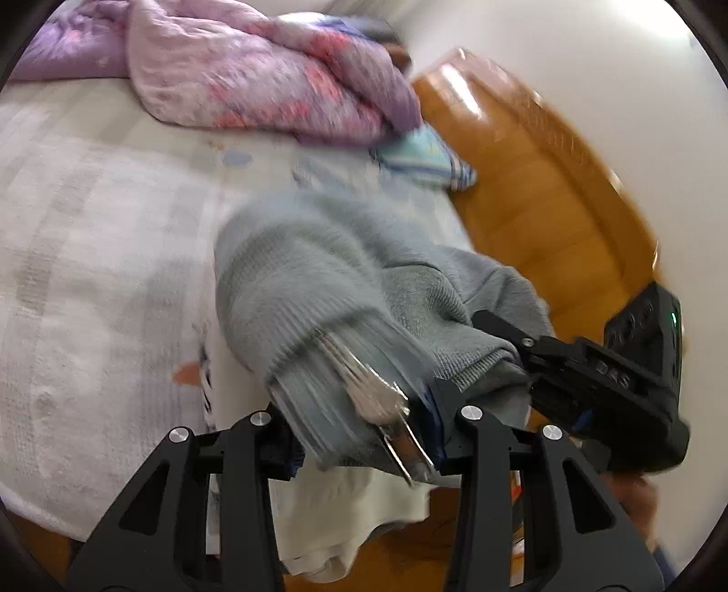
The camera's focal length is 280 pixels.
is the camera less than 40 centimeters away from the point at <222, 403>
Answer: Yes
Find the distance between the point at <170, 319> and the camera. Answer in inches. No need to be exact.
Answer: ~12 inches
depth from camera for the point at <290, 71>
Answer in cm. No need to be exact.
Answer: ~50 centimeters
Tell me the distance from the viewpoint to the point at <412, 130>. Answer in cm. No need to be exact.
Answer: ~76 centimeters
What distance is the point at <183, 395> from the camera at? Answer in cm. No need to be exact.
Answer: ~27 centimeters
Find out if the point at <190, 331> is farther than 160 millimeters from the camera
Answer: Yes
